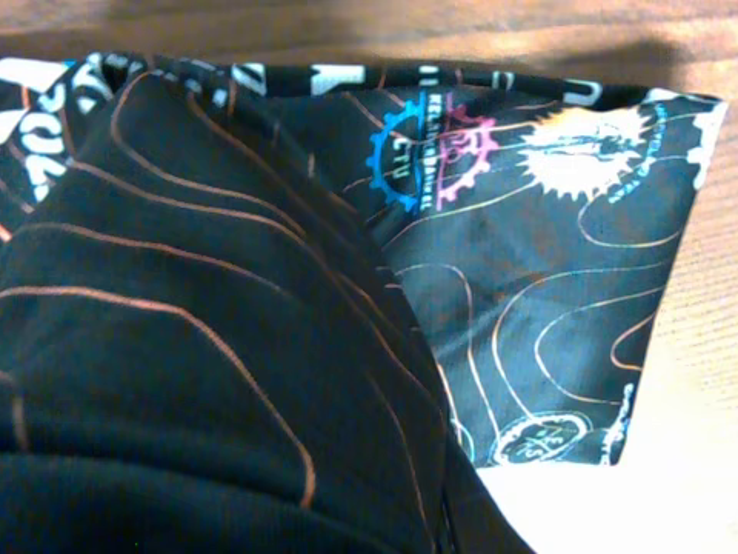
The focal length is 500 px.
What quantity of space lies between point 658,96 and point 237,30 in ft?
0.47

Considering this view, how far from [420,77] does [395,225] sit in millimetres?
51

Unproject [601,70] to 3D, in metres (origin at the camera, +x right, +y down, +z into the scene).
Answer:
(0.082, -0.073, 0.169)

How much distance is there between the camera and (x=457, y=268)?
0.617ft

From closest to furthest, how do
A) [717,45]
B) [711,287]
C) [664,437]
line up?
[717,45] → [711,287] → [664,437]

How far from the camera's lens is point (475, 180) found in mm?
174

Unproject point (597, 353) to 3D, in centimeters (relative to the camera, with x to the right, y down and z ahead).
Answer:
(9.7, 3.2, 20.4)

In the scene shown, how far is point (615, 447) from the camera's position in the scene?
0.748 feet

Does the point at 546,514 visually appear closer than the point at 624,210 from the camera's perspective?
No

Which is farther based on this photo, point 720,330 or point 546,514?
point 546,514

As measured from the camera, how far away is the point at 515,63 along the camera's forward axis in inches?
6.61

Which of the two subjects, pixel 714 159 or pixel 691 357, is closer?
pixel 714 159

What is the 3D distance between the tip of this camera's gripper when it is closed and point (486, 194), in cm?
11.0

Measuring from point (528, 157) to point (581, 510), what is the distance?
185 millimetres

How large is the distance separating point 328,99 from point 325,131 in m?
0.01

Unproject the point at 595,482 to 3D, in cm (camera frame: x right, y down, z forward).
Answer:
(11.3, 10.2, 23.8)

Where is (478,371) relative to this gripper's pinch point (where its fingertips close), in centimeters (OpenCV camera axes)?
(3.9, 0.6, 11.1)

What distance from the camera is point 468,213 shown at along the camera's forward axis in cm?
18.0

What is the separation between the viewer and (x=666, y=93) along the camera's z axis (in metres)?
0.16

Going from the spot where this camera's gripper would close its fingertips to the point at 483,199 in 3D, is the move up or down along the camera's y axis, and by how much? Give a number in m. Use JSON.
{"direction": "up", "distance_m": 0.062}

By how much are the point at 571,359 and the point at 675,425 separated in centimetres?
7.5

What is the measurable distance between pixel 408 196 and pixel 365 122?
2.9cm

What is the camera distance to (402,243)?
0.602ft

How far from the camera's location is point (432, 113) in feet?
0.54

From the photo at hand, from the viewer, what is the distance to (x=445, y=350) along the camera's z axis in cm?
20.1

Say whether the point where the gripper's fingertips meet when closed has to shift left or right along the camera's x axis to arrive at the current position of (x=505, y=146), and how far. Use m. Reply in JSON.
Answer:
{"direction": "right", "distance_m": 0.040}

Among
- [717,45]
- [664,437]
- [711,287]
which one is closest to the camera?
[717,45]
